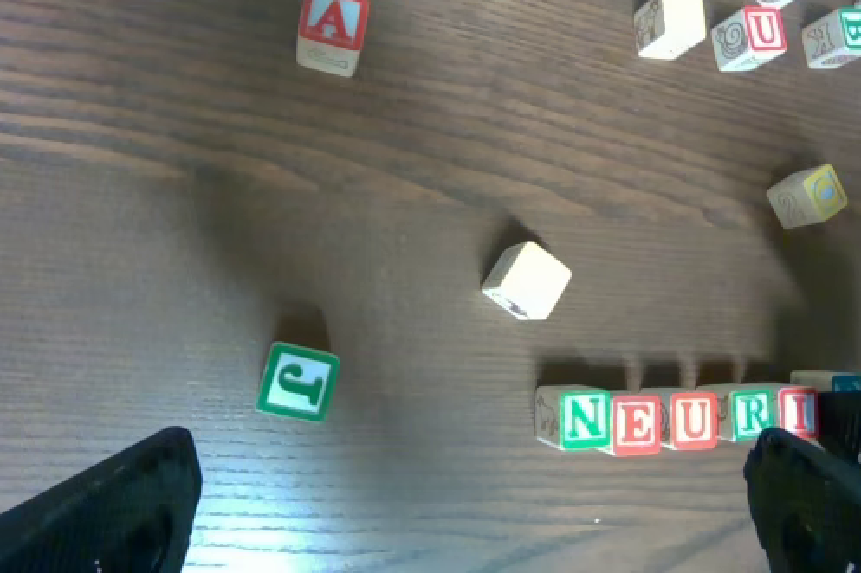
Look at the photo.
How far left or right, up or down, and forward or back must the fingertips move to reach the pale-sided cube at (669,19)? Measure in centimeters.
right by 12.0 cm, up by 5.5 cm, forward by 29.3 cm

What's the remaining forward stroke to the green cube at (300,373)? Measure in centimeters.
about 13.1 cm

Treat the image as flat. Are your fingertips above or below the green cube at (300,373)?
below

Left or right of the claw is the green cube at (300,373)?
left

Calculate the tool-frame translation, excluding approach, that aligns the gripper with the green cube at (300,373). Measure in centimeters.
left by 7.3 cm, down by 8.1 cm

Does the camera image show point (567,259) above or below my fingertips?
above

